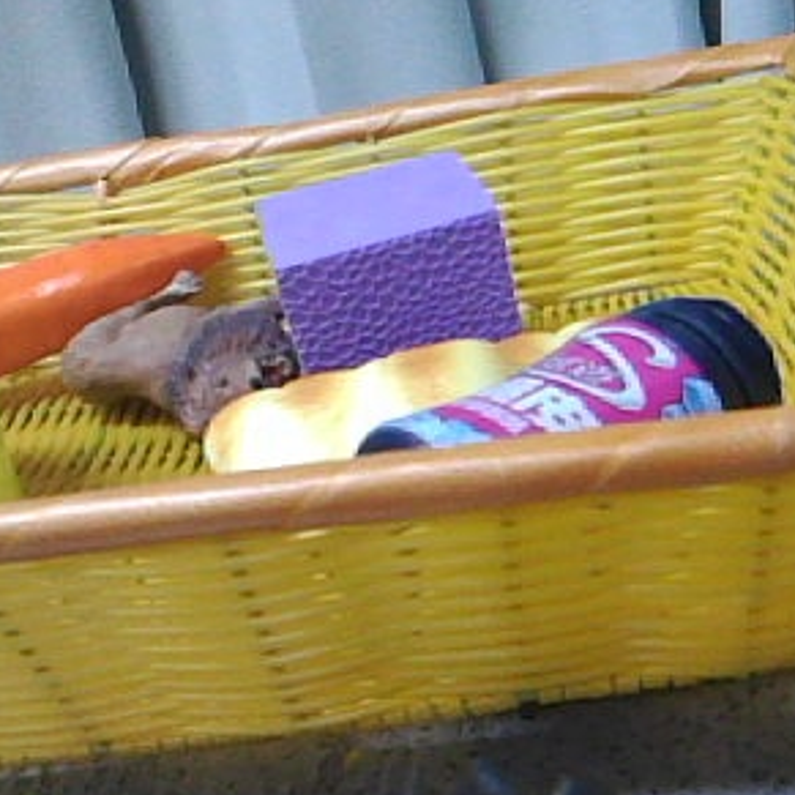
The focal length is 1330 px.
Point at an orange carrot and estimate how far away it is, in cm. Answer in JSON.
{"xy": [28, 307], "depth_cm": 41.2}
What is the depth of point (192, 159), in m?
0.445
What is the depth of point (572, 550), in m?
0.204
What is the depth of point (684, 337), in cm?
26.5
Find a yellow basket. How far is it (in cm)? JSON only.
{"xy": [157, 602], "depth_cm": 21.1}
